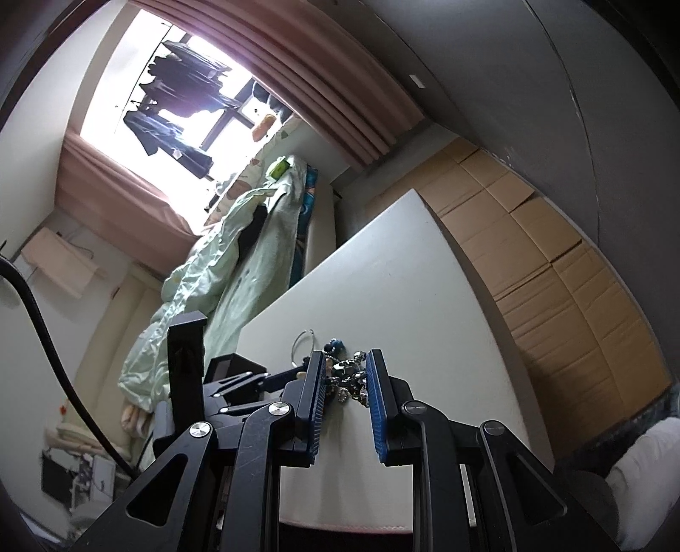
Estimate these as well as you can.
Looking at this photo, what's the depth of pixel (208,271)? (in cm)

88.7 cm

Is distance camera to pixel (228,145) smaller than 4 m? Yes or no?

yes

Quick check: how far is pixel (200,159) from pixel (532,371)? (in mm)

2629 mm

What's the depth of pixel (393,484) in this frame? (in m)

0.151 m

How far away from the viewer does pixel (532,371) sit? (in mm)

446 mm

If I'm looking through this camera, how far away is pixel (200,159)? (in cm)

189.2 cm

